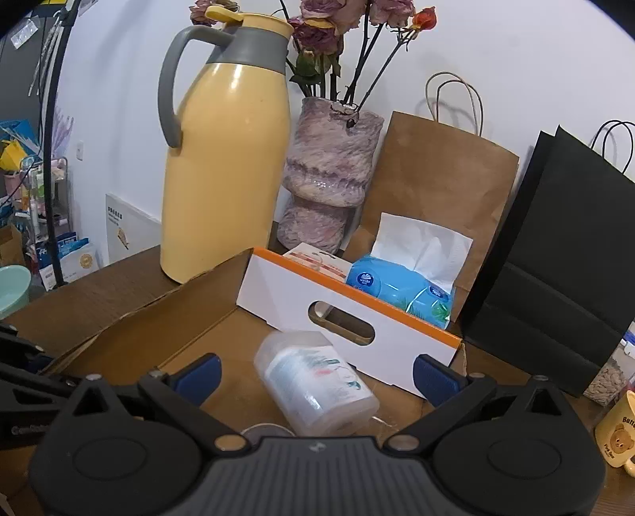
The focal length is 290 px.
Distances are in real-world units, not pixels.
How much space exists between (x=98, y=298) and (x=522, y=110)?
0.64m

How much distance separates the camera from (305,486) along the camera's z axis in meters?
0.04

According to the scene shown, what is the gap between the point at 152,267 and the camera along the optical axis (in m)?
0.34

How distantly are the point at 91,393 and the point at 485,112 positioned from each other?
535mm

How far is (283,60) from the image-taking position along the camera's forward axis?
251 mm

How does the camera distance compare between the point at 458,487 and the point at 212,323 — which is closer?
the point at 458,487

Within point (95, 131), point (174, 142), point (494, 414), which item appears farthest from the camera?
point (95, 131)

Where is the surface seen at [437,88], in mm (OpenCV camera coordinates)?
(192, -317, 368)

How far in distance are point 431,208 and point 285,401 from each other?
1.095 feet

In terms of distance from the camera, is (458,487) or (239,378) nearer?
(458,487)

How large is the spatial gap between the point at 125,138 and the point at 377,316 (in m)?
1.02

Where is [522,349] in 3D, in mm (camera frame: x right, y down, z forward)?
(294, 91, 345)

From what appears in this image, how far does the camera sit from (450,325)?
0.41m

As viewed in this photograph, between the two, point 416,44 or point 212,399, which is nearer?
point 212,399

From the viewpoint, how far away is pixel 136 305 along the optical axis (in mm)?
274

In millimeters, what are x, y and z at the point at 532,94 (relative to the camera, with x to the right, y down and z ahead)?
(338, -303, 297)

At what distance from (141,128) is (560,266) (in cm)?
107.8

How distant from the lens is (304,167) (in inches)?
15.52

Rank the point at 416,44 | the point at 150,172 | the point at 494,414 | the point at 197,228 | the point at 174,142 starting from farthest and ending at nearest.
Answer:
the point at 150,172 > the point at 416,44 > the point at 197,228 > the point at 174,142 > the point at 494,414

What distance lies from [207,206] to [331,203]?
0.19 meters

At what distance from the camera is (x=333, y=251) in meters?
0.48

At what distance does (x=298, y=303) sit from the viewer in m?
0.29

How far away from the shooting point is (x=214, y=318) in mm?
280
